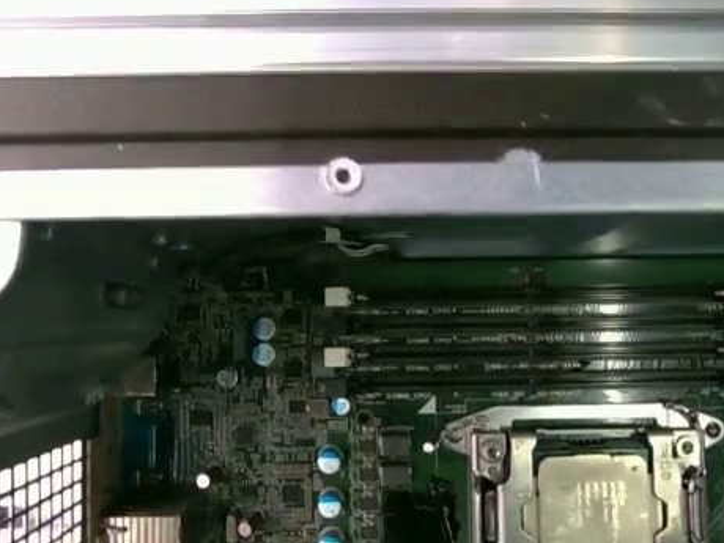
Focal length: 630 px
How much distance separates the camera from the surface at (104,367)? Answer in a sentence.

Measured from the camera, the surface at (104,367) is 6.2 inches away.

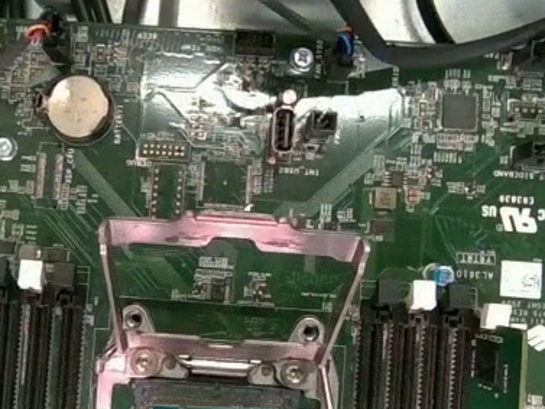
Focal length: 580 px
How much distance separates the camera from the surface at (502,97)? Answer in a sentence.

Measured from the camera, the surface at (502,97) is 7.9 inches away.

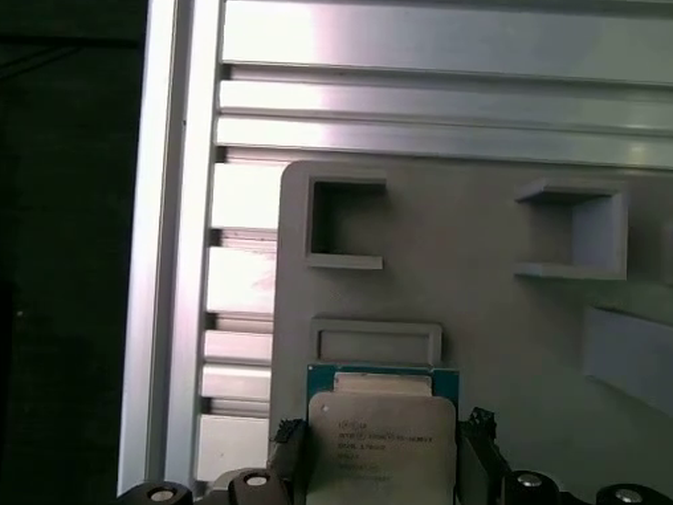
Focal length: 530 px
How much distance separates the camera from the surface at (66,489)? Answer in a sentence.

Measured from the camera, the surface at (66,489) is 43.8 inches away.

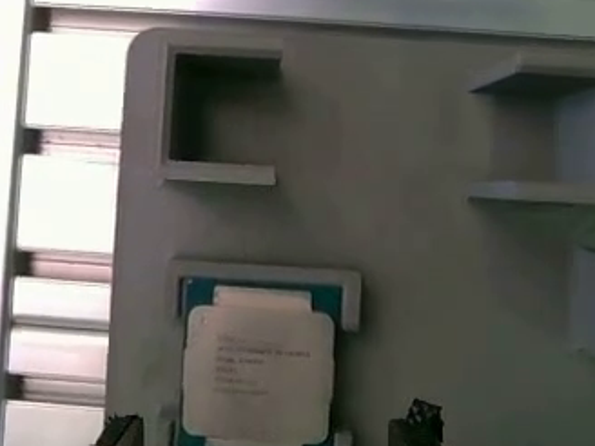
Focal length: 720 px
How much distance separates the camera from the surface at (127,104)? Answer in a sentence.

Measured from the camera, the surface at (127,104) is 8.7 inches away.

